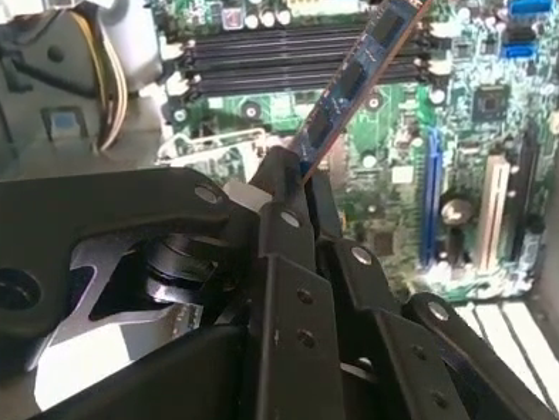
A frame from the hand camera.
Q1. How far is it from the ram at [353, 88] over to point [524, 410]?
A1. About 8.6 cm apart.

Q2. What's the depth to the ram at [353, 88]?
A2. It's 14.6 cm away.

Q3. How far does point [524, 410] lie from the point of view of this shot?
A3. The depth is 9.4 cm.

